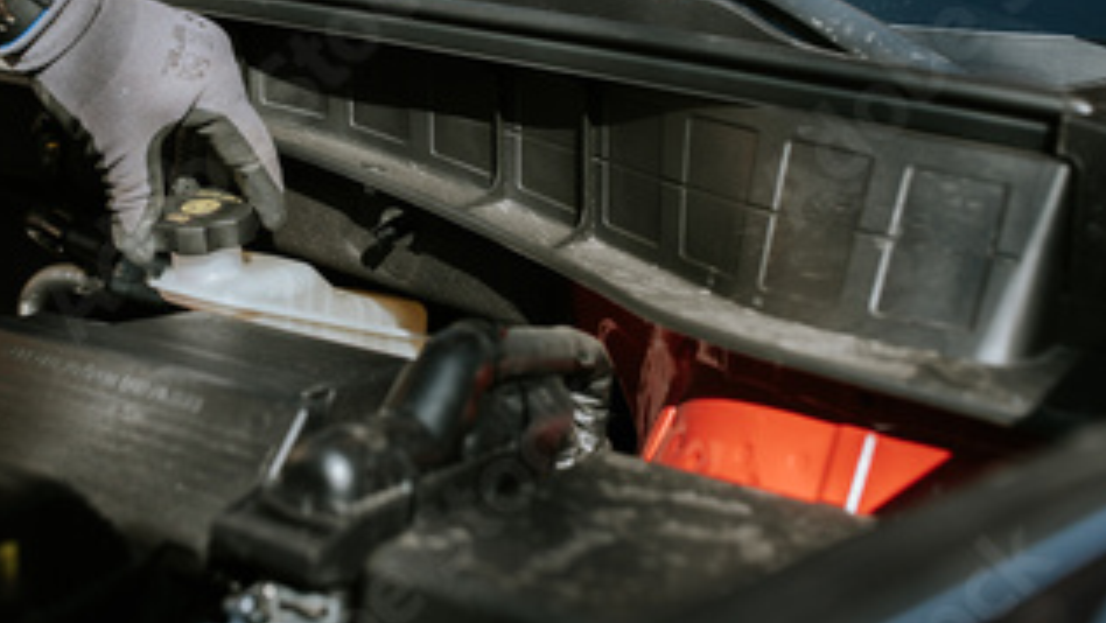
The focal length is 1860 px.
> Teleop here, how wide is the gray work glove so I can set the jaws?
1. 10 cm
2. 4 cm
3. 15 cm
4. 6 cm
1.
